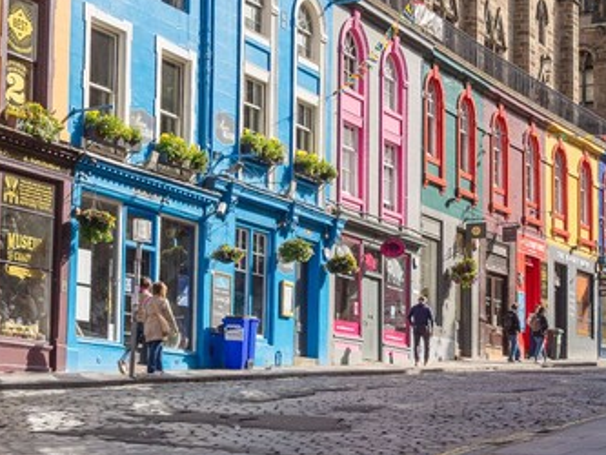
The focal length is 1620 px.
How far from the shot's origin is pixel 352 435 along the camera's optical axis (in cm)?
1591

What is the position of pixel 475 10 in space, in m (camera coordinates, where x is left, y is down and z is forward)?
(-5.43, -6.84, 50.52)

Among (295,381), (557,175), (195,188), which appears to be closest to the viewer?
(295,381)

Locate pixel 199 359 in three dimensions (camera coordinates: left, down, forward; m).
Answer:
(1.95, 2.49, 30.87)

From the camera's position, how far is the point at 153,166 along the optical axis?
29716 mm

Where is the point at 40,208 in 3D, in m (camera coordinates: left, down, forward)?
(4.27, -0.31, 26.84)

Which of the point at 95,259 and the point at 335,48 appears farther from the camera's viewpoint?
the point at 335,48

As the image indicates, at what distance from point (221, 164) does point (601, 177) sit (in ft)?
87.8

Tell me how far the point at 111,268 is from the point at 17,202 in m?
3.02

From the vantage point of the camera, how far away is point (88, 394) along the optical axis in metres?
20.1

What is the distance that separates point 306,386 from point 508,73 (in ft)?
91.1

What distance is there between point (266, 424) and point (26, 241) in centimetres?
1094

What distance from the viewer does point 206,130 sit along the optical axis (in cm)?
3157

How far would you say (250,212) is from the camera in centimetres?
3314

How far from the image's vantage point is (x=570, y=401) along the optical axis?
21.9 m

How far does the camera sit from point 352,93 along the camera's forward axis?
37546mm

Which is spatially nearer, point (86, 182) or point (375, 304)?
point (86, 182)

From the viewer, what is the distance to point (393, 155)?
40.3m

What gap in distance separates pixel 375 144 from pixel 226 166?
23.8 ft

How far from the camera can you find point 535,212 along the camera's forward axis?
49379 millimetres

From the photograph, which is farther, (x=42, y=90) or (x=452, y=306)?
(x=452, y=306)

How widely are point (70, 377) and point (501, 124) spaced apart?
25.7m

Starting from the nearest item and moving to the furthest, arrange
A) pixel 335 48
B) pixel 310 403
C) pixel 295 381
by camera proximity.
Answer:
1. pixel 310 403
2. pixel 295 381
3. pixel 335 48
